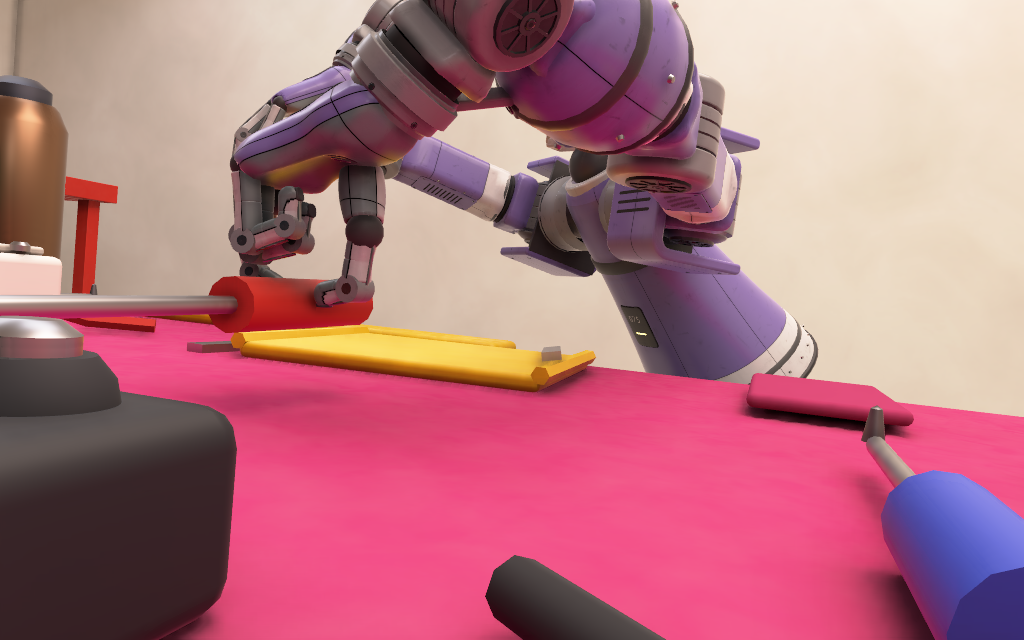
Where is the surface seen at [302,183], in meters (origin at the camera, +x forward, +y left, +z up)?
(0.476, 0.130, 0.085)

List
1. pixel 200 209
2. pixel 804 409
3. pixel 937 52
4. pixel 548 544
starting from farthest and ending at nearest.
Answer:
pixel 200 209
pixel 937 52
pixel 804 409
pixel 548 544

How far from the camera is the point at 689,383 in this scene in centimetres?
82.3

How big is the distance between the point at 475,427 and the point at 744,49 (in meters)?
1.888

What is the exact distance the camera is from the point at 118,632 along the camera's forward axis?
0.477 feet

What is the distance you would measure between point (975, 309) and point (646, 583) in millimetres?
1986

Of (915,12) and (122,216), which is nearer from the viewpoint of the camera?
(915,12)

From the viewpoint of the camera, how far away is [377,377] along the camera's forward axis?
63.9cm

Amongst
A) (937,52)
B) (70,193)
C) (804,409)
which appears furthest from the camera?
(70,193)

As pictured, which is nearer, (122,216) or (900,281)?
(900,281)

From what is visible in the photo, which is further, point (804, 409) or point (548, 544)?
point (804, 409)

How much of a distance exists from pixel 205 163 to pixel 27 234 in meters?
1.049

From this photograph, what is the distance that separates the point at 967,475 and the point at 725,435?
5.39 inches

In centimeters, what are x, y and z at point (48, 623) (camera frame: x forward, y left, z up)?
(13.0, 7.9, -5.1)

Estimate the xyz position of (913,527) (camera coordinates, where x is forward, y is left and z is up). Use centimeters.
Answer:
(21.3, -11.1, -5.8)

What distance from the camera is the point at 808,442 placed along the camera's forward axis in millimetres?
504

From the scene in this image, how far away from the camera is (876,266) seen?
6.392ft

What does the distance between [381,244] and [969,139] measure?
5.318 feet

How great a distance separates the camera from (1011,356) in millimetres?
1856

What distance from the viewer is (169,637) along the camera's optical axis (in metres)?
0.167

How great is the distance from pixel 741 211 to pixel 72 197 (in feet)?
5.987

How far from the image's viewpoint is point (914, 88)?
75.51 inches

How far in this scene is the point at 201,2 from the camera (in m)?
2.599
